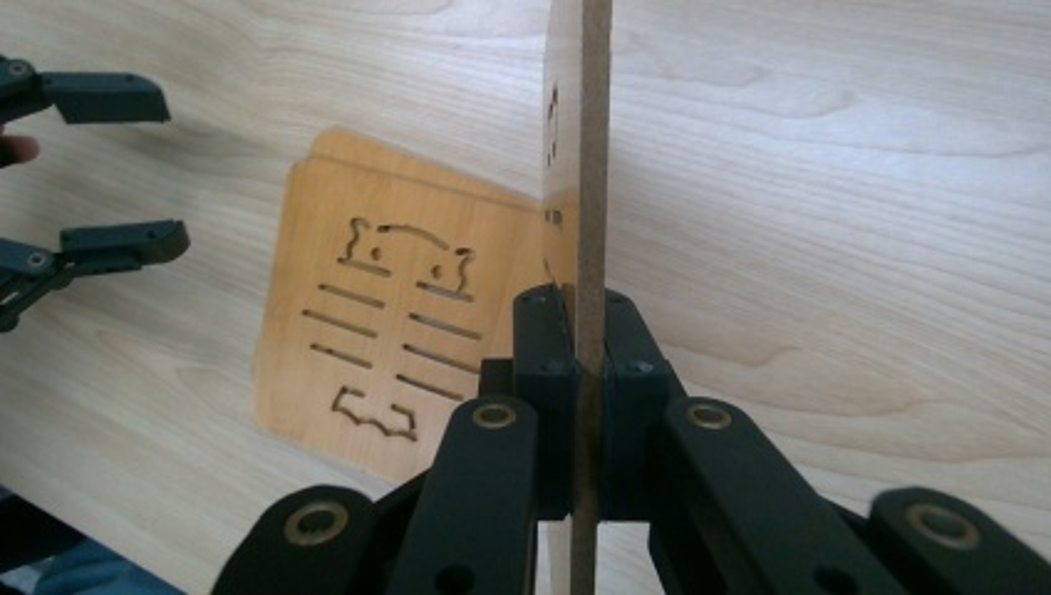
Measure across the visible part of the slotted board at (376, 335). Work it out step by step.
Real span ~ 14.9 cm
Opposite edges: (332, 454), (440, 166)
Span in pixels = sqrt((440 - 332)**2 + (454 - 166)**2) = 308 px
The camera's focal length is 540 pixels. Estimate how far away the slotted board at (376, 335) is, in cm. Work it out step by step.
Distance from the camera = focal length * real span / span in pixels = 540 * 14.9 / 308 = 26.1 cm
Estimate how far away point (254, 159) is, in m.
0.27
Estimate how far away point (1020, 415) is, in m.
0.20
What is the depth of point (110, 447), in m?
0.31
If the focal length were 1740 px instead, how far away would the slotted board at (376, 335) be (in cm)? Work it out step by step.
Distance from the camera = focal length * real span / span in pixels = 1740 * 14.9 / 308 = 84.2 cm
